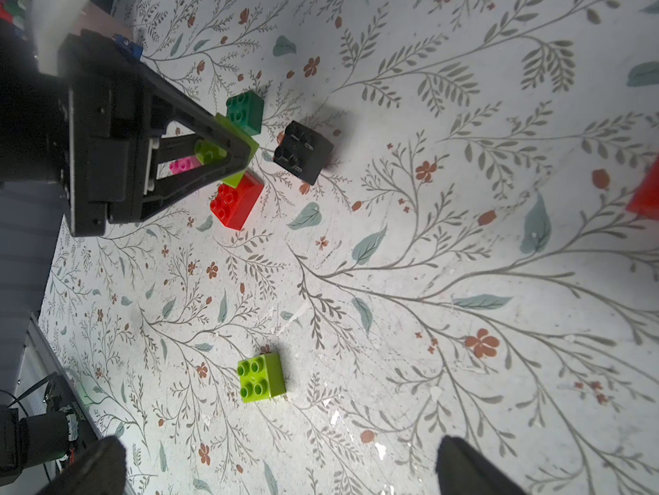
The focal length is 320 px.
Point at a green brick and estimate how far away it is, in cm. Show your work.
Location: (259, 370)
Endpoints: (240, 381), (282, 373)
Size in pixels = √((282 - 240)² + (381 - 373)²) = 43 px
Physical size ≈ 3.6 cm
Depth = focal length · physical size / size in pixels = 320 · 3.6 / 43 = 26.8 cm
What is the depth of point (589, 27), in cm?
17.2
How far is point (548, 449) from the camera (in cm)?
16.5
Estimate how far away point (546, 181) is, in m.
0.18
